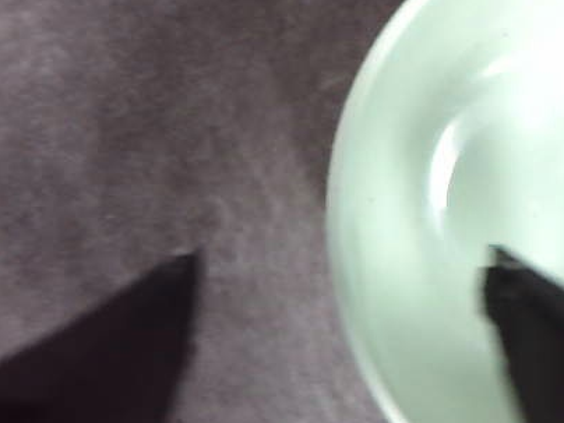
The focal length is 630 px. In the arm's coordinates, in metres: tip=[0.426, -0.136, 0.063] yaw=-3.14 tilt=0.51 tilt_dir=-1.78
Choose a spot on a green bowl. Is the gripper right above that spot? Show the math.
Green bowl: at (563, 104)
Spot straight below the gripper: (340, 267)
Gap right in the image ≈ 0.074 m
Gap up in the image ≈ 0.046 m
Image right, in the arm's axes = (cos(yaw), sin(yaw)) = (cos(-3.14), sin(-3.14)) = (-1.000, -0.002)
Image up, in the arm's axes = (-sin(yaw), cos(yaw)) = (0.002, -1.000)
Move = gap right × image right + gap up × image up = 0.074 × (-1.000, -0.002) + 0.046 × (0.002, -1.000) = (-0.074, -0.046) m
Goal = tip + move = (0.426, -0.136) + (-0.074, -0.046) = (0.352, -0.182) m
Length of the move = √((-0.074)² + (-0.046)²) = 0.087 m
Lined up (within 0.02 m)? 0.087 ≥ 0.02, so no
